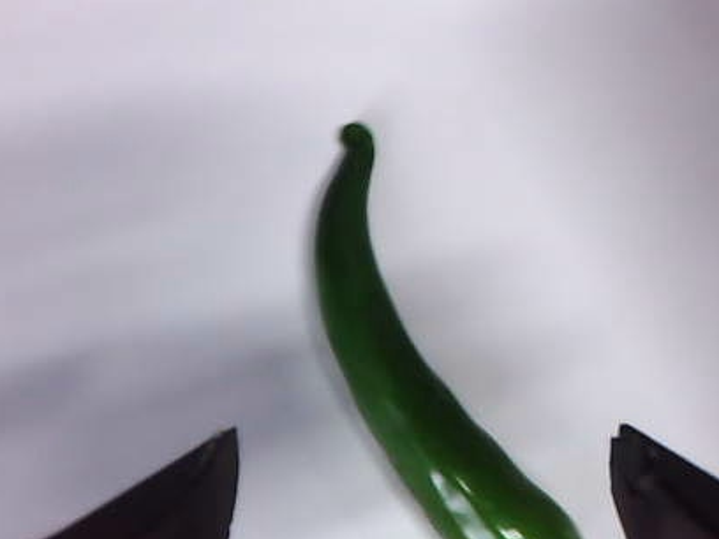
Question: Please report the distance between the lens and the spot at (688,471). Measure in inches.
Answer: 4

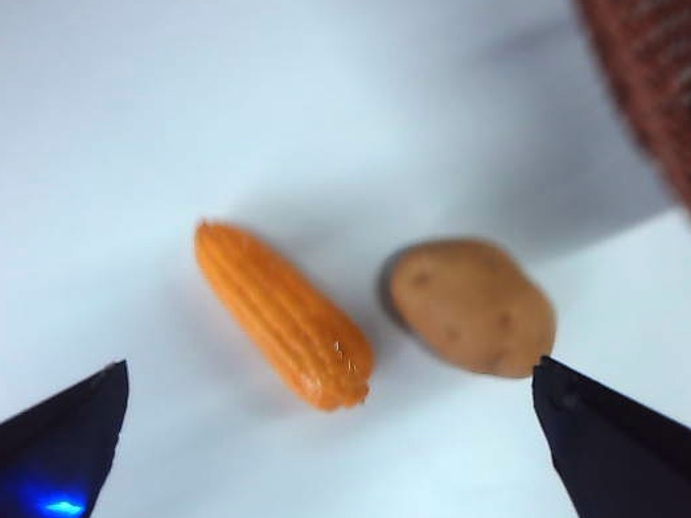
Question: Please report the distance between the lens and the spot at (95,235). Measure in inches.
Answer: 15

